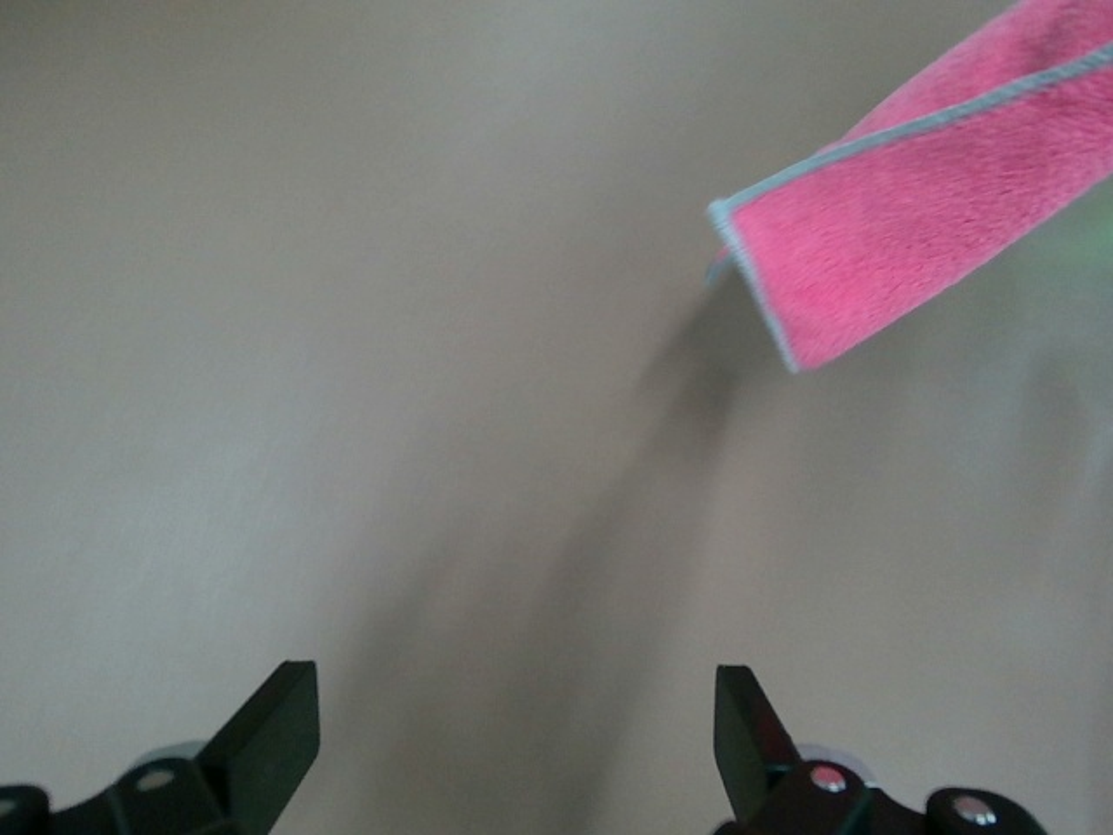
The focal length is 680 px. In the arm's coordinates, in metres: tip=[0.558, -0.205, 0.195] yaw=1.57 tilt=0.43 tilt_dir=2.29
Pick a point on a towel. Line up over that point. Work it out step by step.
Towel: pixel (995, 138)
Spot straight below the gripper: (420, 615)
Error right in the picture ≈ 0.194 m
Error up in the picture ≈ 0.187 m
Picture right, in the arm's axes = (cos(yaw), sin(yaw)) = (cos(1.57), sin(1.57)) = (0.001, 1.000)
Picture up, in the arm's axes = (-sin(yaw), cos(yaw)) = (-1.000, 0.001)
Move = error right * picture right + error up * picture up = 0.194 * (0.001, 1.000) + 0.187 * (-1.000, 0.001) = (-0.187, 0.194) m
Goal = tip + move = (0.558, -0.205) + (-0.187, 0.194) = (0.371, -0.011) m
Distance to move = sqrt((-0.187)^2 + 0.194^2) = 0.269 m
Already lined up (within 0.02 m)? 0.269 >= 0.02, so no
